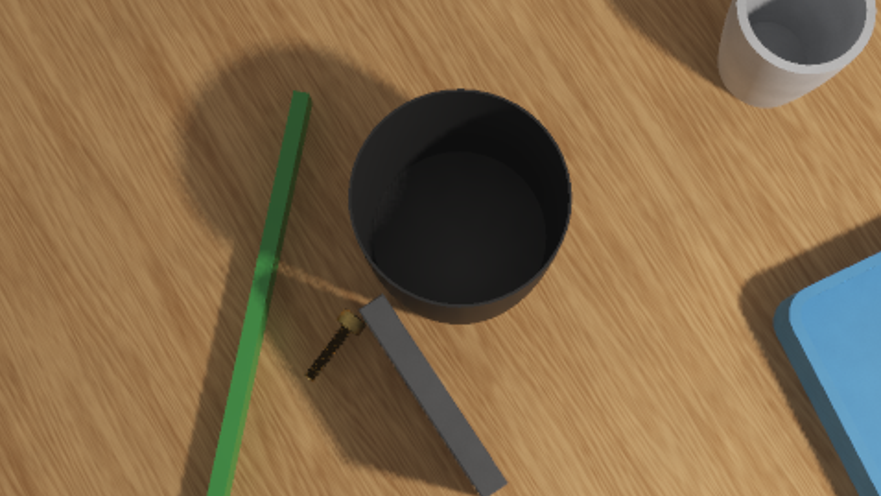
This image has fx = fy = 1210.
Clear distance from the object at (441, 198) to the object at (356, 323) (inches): 0.8
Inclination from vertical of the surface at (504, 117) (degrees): 1
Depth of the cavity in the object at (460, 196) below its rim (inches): 3.8
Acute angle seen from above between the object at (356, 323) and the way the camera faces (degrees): 40
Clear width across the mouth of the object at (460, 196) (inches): 4.1
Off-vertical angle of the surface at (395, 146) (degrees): 2
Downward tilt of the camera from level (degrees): 79
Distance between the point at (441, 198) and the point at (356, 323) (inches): 3.4
